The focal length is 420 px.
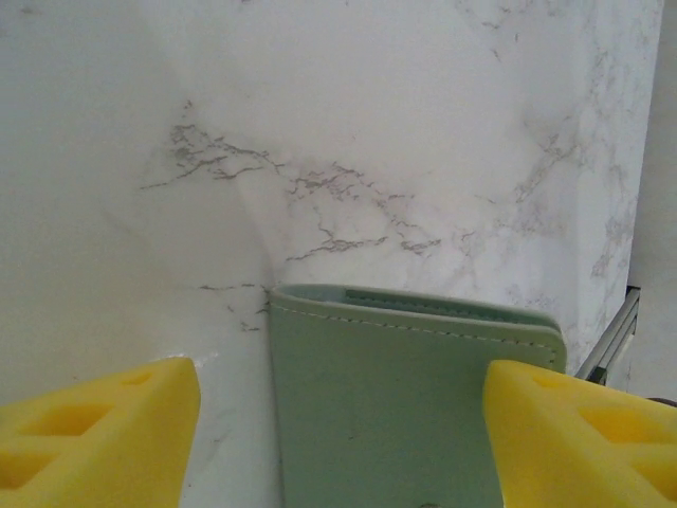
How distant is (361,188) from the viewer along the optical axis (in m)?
0.143

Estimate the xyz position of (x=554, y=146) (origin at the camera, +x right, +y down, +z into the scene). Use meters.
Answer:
(0.143, -0.069, 0.269)

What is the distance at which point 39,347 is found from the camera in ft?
0.270

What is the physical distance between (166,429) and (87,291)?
0.034m

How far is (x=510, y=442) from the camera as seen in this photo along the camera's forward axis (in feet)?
0.265

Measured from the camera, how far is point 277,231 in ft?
0.394

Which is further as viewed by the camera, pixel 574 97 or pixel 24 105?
pixel 574 97

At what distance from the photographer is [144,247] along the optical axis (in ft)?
0.308

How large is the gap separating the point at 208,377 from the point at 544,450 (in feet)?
0.267

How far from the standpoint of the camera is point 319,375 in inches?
4.49

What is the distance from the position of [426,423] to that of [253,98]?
3.72 inches

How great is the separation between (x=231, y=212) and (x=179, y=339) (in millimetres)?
35

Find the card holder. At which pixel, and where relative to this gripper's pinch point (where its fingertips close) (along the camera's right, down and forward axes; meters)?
(407,392), offset (0.017, 0.005, 0.008)

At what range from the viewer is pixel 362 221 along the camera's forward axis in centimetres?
14.6

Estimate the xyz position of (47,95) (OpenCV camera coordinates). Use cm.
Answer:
(-5.4, -2.9, 7.7)

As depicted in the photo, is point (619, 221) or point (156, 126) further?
point (619, 221)

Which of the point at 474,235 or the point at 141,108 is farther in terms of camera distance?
the point at 474,235

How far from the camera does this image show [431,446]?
105 mm
